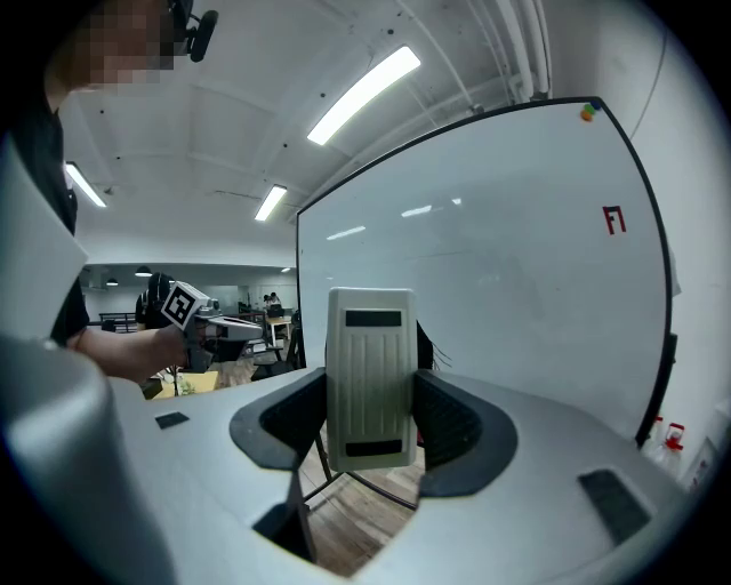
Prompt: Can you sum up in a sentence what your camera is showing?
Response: My gripper is holding a pale, ribbed rectangular object in front of a large whiteboard in an office-like room, with a person standing on the left.

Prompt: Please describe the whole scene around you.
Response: I'm in a bright room with a white ceiling, long ceiling lights and a wood-look floor, and a large black-framed whiteboard fills much of the view. Between my dark gripper fingers is a pale, ribbed block with two dark strips on it. On the left, a person in dark clothing has an arm near a device with a black-and-white square marker, and desks and other people are visible farther back.

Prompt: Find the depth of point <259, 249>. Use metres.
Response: approximately 4.14 m

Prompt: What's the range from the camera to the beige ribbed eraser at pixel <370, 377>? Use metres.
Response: approximately 0.10 m

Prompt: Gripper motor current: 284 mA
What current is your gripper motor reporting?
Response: My gripper motor current reads 284 mA.

